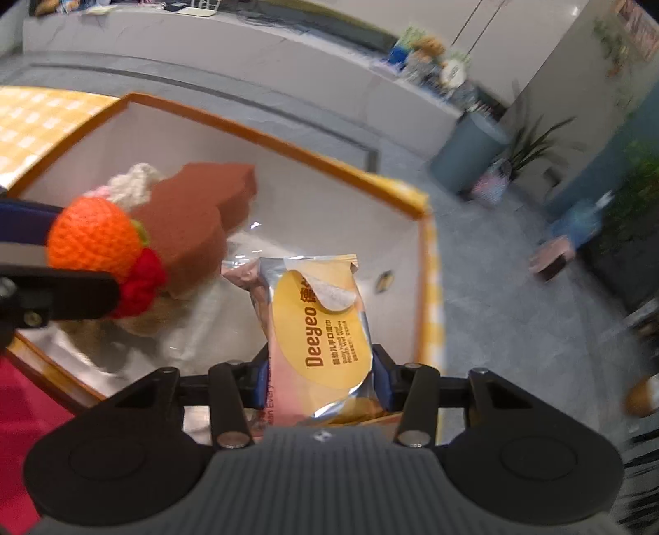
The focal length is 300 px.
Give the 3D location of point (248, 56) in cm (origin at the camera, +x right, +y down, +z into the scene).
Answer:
(-37.4, -106.0, 118.4)

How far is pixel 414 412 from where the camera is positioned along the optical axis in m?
0.066

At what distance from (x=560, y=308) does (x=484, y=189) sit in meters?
0.765

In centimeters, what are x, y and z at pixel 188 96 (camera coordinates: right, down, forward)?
(-61.0, -79.7, 110.6)

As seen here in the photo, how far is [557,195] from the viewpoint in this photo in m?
1.674

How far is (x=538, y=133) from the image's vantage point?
1.344 meters

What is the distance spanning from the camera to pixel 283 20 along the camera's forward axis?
1.214 meters

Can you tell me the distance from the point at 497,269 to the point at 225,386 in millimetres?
1385

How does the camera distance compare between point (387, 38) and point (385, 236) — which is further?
point (387, 38)

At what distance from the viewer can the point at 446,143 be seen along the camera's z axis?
4.323 ft

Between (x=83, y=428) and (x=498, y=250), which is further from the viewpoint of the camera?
(x=498, y=250)

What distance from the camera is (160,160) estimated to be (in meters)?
0.242

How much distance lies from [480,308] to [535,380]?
388 mm

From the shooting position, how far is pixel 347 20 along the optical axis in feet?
3.860

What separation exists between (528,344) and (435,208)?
2.325 feet

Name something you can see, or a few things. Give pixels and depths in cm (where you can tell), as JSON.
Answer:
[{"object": "wipes pack", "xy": [319, 329], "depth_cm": 12.3}, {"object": "ball", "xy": [93, 238]}]

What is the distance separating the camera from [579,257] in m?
1.815

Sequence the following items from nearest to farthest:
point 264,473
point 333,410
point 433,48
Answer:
point 264,473
point 333,410
point 433,48
